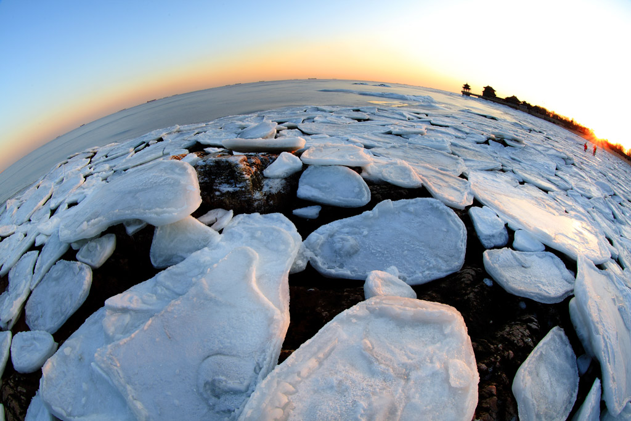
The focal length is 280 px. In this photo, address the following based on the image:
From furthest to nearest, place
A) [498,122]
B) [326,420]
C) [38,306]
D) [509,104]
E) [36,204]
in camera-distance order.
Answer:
1. [509,104]
2. [498,122]
3. [36,204]
4. [38,306]
5. [326,420]

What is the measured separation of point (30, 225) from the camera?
196 cm

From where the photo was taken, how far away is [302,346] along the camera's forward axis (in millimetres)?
805

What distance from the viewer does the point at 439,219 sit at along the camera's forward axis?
4.89 feet

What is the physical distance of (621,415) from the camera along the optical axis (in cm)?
89

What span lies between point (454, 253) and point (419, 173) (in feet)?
2.26

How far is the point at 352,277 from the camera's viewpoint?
1262mm

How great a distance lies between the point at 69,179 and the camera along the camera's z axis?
2.74 metres

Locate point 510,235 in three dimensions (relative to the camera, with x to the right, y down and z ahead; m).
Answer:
(1.03, 0.13, 1.51)

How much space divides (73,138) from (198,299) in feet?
33.7

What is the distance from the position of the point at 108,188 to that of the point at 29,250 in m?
0.57

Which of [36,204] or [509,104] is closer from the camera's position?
[36,204]

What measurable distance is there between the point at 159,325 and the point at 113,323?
19 centimetres

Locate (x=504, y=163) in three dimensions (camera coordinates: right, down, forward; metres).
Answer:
(1.84, -0.46, 2.78)

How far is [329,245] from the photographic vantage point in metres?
1.39

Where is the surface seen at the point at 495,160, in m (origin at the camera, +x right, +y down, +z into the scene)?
(1.74, -0.48, 2.74)

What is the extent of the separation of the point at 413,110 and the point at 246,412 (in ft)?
18.6

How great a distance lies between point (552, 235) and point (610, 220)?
4.39 feet

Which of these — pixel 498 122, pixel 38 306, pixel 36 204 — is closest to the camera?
pixel 38 306

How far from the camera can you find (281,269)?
1147 mm

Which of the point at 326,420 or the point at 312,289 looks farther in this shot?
the point at 312,289

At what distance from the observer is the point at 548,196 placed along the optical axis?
7.25 ft

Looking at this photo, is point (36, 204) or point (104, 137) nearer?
point (36, 204)
